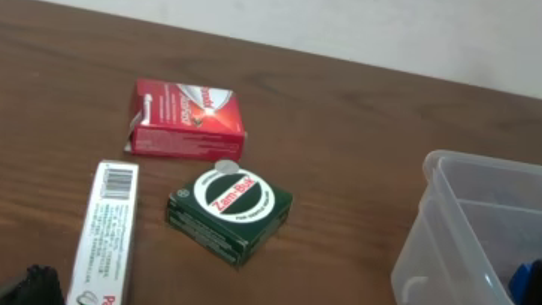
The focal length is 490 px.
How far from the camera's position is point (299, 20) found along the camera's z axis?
1.944ft

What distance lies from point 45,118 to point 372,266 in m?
0.282

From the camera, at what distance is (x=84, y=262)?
0.771 feet

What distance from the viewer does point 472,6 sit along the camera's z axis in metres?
0.589

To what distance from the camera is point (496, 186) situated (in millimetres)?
301

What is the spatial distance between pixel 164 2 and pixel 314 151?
0.903 feet

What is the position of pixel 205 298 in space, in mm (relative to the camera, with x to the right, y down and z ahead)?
(-39, 86, 297)

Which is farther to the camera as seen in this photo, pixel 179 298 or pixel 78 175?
pixel 78 175

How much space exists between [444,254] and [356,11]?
397mm

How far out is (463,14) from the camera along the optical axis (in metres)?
0.594

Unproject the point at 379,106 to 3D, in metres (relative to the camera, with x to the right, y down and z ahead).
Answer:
(0.123, -0.052, 0.545)

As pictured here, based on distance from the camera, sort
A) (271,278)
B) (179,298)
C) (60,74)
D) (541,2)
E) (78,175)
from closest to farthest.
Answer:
1. (179,298)
2. (271,278)
3. (78,175)
4. (60,74)
5. (541,2)

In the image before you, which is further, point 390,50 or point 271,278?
point 390,50

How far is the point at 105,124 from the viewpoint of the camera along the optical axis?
1.339 ft

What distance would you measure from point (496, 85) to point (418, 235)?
17.56 inches

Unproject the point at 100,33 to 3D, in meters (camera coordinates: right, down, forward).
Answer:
(-0.190, -0.133, 0.535)

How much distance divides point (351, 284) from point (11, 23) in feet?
1.429

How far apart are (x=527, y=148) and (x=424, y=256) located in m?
0.336

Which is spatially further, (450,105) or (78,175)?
(450,105)

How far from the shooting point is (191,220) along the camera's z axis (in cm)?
32.1

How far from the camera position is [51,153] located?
0.367 meters

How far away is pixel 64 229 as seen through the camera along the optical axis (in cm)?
31.3

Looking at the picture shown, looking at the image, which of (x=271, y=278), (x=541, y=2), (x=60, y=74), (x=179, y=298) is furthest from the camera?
(x=541, y=2)
